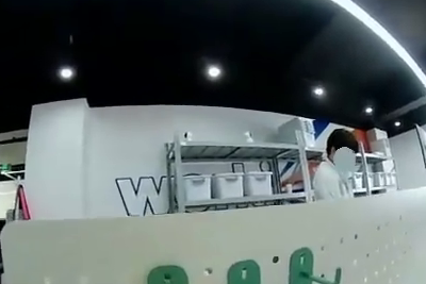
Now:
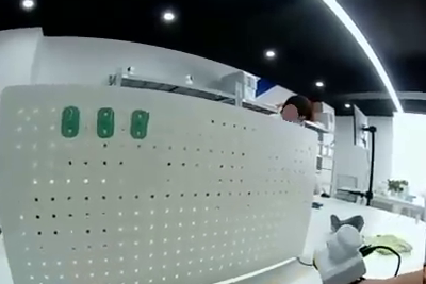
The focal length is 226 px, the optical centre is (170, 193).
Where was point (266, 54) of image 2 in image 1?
[315, 93]
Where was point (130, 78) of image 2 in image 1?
[189, 144]
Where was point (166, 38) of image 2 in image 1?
[214, 95]
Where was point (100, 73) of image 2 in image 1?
[156, 141]
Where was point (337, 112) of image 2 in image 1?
[389, 134]
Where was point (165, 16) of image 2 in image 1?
[210, 72]
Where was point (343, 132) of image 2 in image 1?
[400, 154]
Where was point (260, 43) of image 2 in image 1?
[306, 82]
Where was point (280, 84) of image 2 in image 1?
[333, 121]
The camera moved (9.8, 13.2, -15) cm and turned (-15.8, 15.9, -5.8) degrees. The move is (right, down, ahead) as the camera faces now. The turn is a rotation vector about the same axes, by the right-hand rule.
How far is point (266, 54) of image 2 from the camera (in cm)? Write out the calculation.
Same point in image 1: (315, 93)
Lens distortion: too large to triangulate
Estimated depth ≈ 293.2 cm
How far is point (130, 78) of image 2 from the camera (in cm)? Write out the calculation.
Same point in image 1: (189, 144)
Lens distortion: too large to triangulate
Estimated depth ≈ 202.1 cm
